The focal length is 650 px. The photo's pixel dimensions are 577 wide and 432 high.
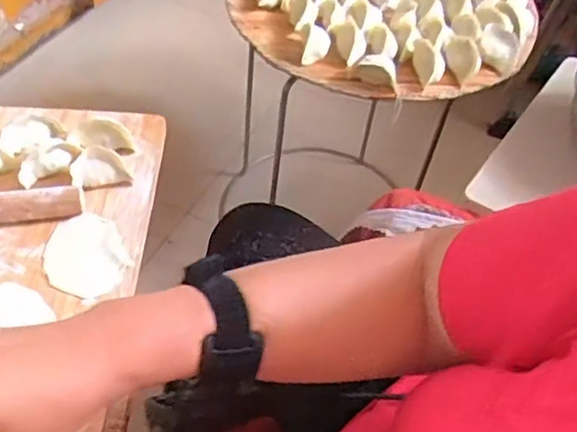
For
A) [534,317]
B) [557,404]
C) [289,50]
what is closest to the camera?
[557,404]

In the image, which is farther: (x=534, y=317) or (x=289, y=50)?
(x=289, y=50)

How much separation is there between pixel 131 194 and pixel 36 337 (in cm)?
31.4

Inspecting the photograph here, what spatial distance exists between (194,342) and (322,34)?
0.613 metres

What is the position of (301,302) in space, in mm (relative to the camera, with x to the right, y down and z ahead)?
(7, 51, 370)

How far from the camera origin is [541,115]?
3.043 feet

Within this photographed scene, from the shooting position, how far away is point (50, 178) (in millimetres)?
608

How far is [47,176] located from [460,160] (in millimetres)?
1153

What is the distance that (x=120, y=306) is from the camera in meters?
0.327

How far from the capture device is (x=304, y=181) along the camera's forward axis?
145.7 centimetres

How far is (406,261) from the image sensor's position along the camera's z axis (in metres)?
0.383

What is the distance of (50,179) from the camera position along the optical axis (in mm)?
608

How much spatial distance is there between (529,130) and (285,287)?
62.9cm

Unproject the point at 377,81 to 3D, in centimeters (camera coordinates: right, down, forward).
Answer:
(10.6, -16.2, 85.1)

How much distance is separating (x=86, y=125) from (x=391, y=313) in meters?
0.368

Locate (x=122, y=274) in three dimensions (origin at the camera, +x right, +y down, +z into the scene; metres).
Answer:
(-0.140, 0.050, 0.530)

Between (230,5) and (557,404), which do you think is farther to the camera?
(230,5)

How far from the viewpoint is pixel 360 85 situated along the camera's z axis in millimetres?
852

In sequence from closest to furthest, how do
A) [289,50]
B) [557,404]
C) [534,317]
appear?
[557,404] < [534,317] < [289,50]

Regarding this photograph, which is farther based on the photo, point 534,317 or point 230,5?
point 230,5

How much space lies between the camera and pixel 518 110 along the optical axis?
1.608 metres

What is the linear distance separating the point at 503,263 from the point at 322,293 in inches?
3.84

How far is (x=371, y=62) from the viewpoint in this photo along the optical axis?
0.843 m
